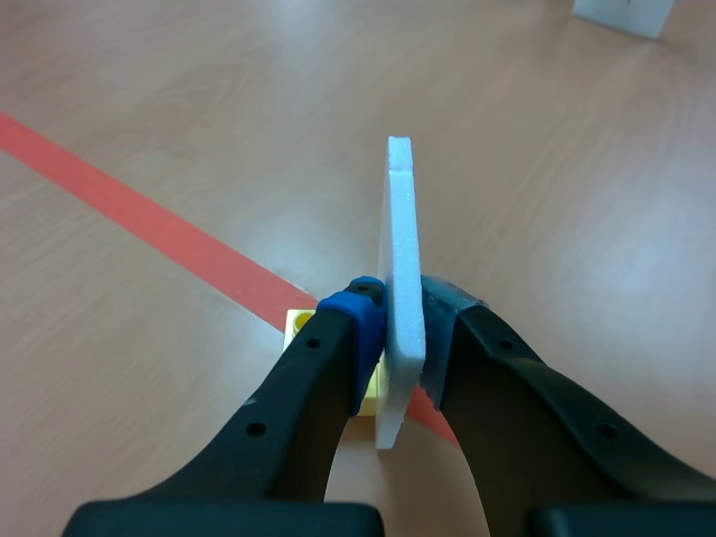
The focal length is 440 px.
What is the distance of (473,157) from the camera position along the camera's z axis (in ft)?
0.707

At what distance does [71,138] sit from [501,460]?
10.39 inches

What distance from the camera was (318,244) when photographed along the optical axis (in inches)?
7.49

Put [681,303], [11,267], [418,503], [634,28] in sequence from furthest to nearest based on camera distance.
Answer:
[634,28]
[11,267]
[681,303]
[418,503]

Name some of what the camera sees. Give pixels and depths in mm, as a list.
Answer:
- card [399,270]: 93 mm

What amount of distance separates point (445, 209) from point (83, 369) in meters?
0.159

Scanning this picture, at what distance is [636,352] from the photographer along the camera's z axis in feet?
0.516

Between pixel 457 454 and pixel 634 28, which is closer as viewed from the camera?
pixel 457 454

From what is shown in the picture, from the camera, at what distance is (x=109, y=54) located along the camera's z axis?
11.08 inches

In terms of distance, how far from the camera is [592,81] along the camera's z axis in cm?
24.5

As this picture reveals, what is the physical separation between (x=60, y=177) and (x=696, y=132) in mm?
321

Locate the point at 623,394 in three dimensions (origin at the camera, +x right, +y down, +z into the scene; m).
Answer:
(0.090, 0.040, 0.149)

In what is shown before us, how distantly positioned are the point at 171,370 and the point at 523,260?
14.4 cm

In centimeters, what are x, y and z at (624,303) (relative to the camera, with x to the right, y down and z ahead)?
(10.2, 1.0, 16.9)

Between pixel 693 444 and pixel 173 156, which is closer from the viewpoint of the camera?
pixel 693 444

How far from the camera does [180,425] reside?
0.150 metres

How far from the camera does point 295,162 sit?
0.716 ft

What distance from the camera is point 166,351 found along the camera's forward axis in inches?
6.50
